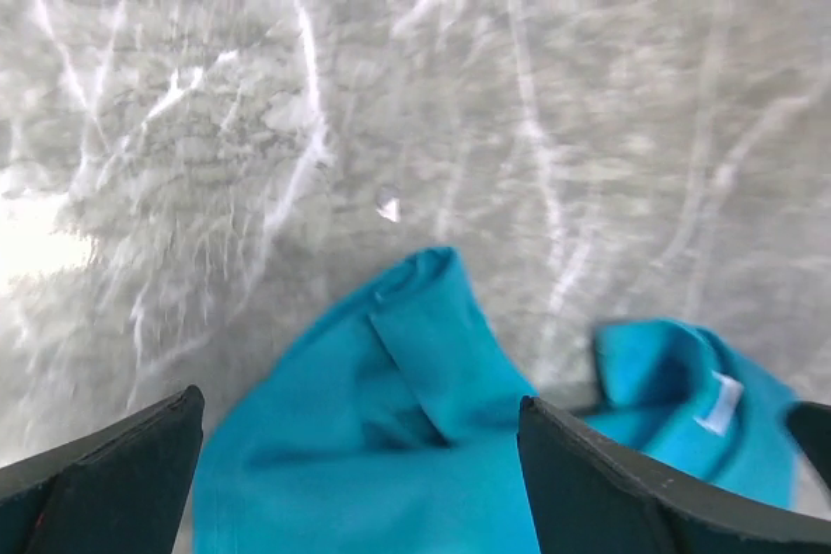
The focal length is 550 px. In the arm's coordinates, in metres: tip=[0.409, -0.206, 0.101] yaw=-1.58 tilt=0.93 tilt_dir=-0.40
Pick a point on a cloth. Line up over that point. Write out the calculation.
Cloth: pixel (365, 543)
Where the gripper would land: (280, 376)
Offset right in the picture ≈ 0.031 m
Offset up in the picture ≈ -0.067 m
Picture right, in the arm's axes = (cos(yaw), sin(yaw)) = (cos(-1.58), sin(-1.58)) = (-0.009, -1.000)
Picture up, in the arm's axes = (-sin(yaw), cos(yaw)) = (1.000, -0.009)
Move = offset right × picture right + offset up × picture up = 0.031 × (-0.009, -1.000) + (-0.067) × (1.000, -0.009) = (-0.067, -0.030) m
Target = tip + move = (0.409, -0.206) + (-0.067, -0.030) = (0.342, -0.236) m
Distance to move = √((-0.067)² + (-0.030)²) = 0.073 m
Lined up to begin with (within 0.02 m)? 0.073 ≥ 0.02, so no
